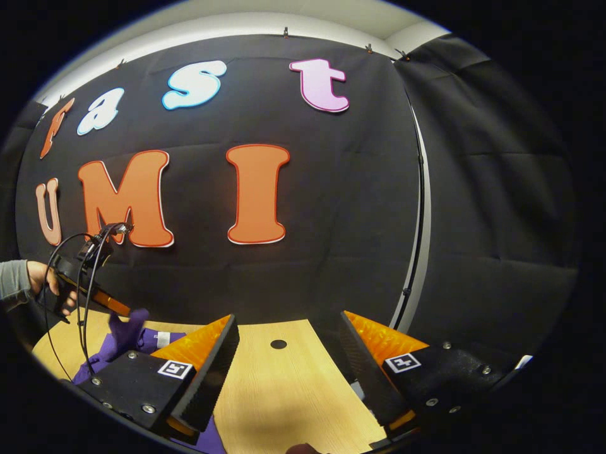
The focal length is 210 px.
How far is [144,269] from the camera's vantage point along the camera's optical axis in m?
0.47

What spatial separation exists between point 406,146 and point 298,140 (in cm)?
41.7

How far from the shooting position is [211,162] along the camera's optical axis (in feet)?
1.50

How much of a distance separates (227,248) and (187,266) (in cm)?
14.2

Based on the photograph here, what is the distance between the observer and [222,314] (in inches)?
24.39

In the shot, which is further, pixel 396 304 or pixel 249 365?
pixel 396 304

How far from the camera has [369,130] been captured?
57.8cm

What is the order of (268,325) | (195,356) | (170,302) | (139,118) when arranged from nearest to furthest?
(195,356) < (139,118) < (170,302) < (268,325)

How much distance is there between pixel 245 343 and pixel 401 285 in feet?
2.11

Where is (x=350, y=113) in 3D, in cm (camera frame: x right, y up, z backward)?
(16.3, 41.6, -54.8)

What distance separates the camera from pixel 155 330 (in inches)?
19.95

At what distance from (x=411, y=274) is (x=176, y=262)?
843mm

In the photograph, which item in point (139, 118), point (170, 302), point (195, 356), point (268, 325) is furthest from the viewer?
point (268, 325)

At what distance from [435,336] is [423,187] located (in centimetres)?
64.9

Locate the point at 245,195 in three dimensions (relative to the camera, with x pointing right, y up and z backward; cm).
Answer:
(-14.8, 9.4, -50.8)

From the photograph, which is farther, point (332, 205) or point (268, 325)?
point (268, 325)

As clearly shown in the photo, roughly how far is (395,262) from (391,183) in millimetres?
325

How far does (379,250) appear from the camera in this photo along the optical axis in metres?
0.67

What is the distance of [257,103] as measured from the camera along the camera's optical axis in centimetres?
45.9

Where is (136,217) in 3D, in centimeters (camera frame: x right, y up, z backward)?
(-44.7, 3.3, -41.3)

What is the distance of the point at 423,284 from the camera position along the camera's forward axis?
0.67 m

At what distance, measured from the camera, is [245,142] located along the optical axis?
475mm

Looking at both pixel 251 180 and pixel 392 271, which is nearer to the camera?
pixel 251 180
